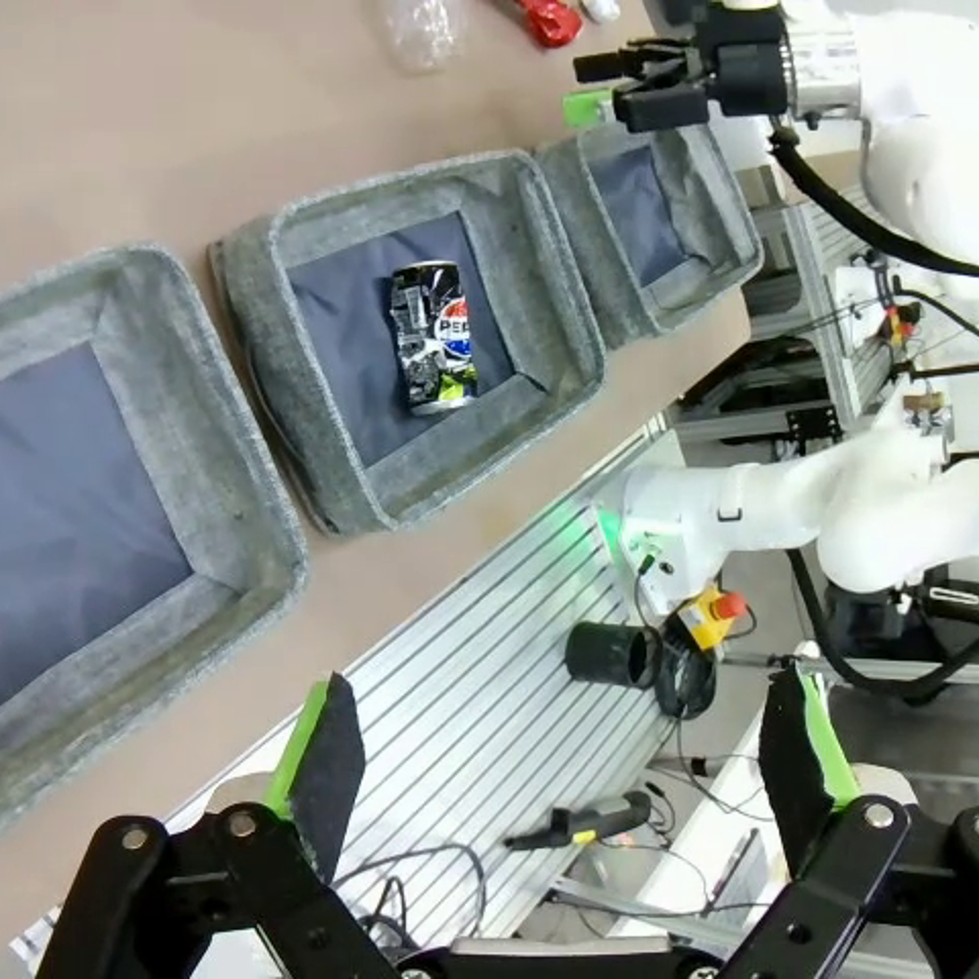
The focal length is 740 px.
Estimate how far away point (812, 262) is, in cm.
176.3
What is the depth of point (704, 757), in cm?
111.6
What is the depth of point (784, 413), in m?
2.009
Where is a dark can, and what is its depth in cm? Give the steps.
Position in the image: (427, 300)
Endpoints: (420, 263), (446, 411)
Span in pixels = sqrt((446 - 420)**2 + (411 - 263)**2) = 150 px
Actual span ~ 11.4 cm
Distance from the camera = focal length * actual span / span in pixels = 740 * 11.4 / 150 = 56.2 cm
